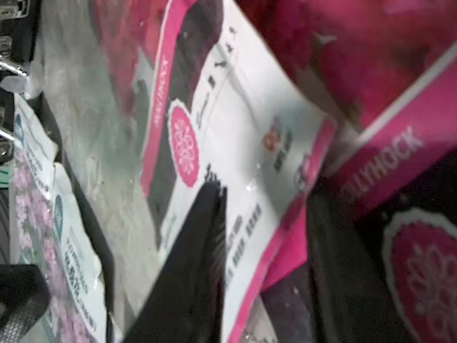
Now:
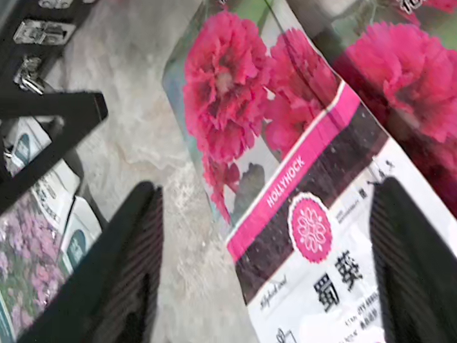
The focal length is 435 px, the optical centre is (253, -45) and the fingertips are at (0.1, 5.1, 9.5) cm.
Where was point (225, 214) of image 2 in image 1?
[135, 146]
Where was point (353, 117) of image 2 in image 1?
out of view
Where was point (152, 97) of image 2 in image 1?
[85, 41]
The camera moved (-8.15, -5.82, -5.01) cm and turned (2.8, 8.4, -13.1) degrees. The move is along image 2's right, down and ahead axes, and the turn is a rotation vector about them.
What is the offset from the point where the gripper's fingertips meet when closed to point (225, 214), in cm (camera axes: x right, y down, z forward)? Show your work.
In image 1: (135, 146)
Lens distortion: small
Without the rotation = (135, 146) rotated by (-2.8, -8.4, 13.1) degrees = (13, 142)
Parallax in x = 13 - 225 = -212 px
Pixels from centre = 13 - 253 = -240 px
Depth = (focal length * move right - pixels from centre * move ahead) / parallax = (435 * (-8.15) - (-240) * (-5.01)) / (-212) = (-3545.25 - 1202.4) / (-212) = -4747.65 / (-212) = 22.4 cm
Right of the camera ≈ -1.4 cm
Down from the camera ≈ 12.5 cm
From the fingertips = (right, down, depth) - fingertips = (-1.4, 12.5, 22.4) - (0.1, 5.1, 9.5) = (-1.5, 7.4, 12.9) cm
Between the fingers? no
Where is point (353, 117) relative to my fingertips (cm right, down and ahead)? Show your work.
In image 1: out of view, so can't triangulate
Depth by eye ≈ 18.2 cm
Right of the camera ≈ 4.2 cm
Down from the camera ≈ 6.3 cm
From the fingertips = (right, down, depth) - fingertips = (4.2, 6.3, 18.2) - (0.1, 5.1, 9.5) = (4.1, 1.2, 8.7) cm
Between the fingers? no
